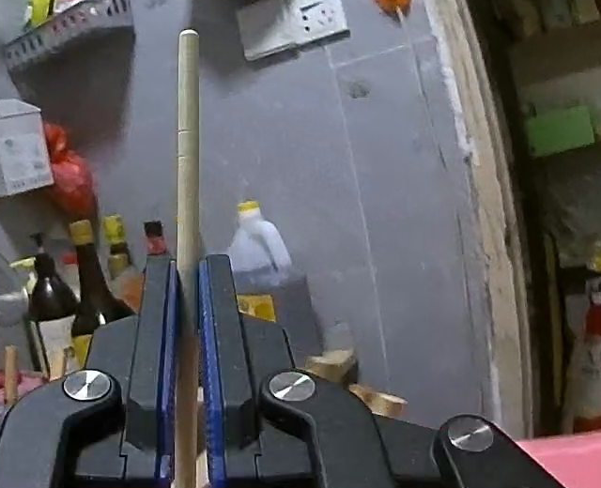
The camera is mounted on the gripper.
Input: Can you tell how far the point at (294,93) is from the camera?
Output: 840 mm
Input: Find the distance between the point at (464,55) and the camera.
Output: 736 mm
Input: The point at (464,55) is how far from the point at (586,242)?
Output: 1373 mm
